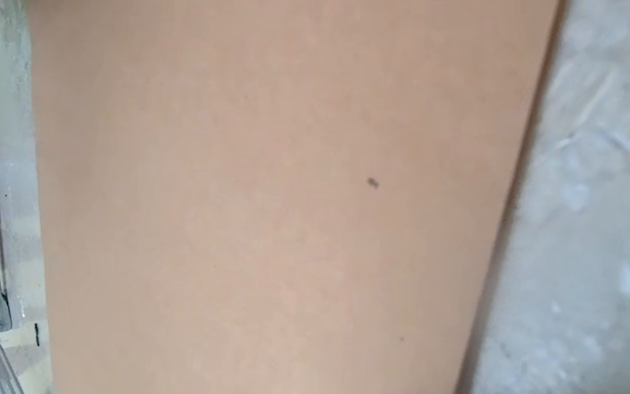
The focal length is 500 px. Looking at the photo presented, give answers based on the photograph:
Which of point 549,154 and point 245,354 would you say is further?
point 245,354

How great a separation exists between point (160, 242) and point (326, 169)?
0.275 feet

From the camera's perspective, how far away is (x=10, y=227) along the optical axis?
35.2 cm

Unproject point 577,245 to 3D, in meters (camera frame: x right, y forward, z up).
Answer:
(0.036, 0.064, -0.006)

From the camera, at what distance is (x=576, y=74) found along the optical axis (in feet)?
0.205

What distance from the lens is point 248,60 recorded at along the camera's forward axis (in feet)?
0.379

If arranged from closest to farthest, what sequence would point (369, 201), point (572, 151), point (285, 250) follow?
point (572, 151) < point (369, 201) < point (285, 250)

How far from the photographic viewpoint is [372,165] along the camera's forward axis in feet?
0.296

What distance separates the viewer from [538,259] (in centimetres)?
6.9

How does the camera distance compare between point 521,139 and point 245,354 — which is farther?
point 245,354

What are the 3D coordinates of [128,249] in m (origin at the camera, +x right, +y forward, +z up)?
(-0.065, 0.188, -0.018)

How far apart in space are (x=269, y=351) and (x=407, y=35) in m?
0.078

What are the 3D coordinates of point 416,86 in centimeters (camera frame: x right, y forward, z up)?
(1.7, 8.1, 1.6)

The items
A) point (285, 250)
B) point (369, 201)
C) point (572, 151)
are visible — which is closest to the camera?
point (572, 151)

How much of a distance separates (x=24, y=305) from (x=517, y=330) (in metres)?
0.366

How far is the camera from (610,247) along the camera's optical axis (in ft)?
0.200

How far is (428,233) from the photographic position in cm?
8.3

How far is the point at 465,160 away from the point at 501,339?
27 mm

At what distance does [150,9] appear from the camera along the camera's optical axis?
0.150m

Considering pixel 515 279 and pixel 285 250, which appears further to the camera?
pixel 285 250

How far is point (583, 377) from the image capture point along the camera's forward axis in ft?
0.213

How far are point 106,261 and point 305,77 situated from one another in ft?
0.462
